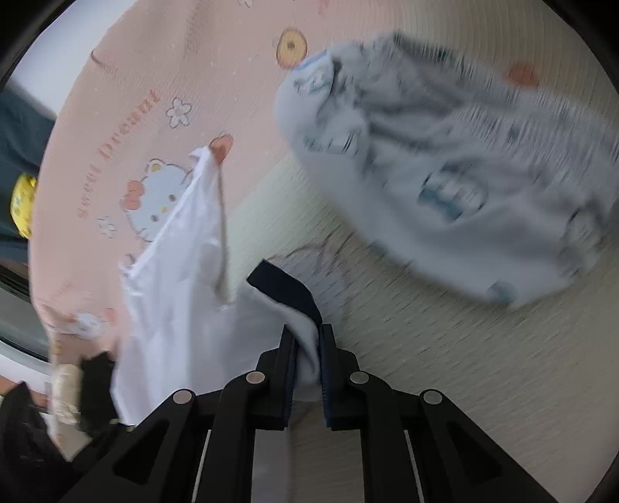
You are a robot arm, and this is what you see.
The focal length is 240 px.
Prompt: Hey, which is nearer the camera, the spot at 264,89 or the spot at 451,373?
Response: the spot at 451,373

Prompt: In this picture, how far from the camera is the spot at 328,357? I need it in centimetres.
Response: 9.8 cm

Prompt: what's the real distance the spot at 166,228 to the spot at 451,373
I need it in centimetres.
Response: 50.6 cm

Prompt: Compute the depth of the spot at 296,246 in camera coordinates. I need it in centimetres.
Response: 21.3 cm

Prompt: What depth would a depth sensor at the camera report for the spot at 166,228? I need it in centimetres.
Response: 42.0 cm

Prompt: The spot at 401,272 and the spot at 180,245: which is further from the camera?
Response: the spot at 180,245

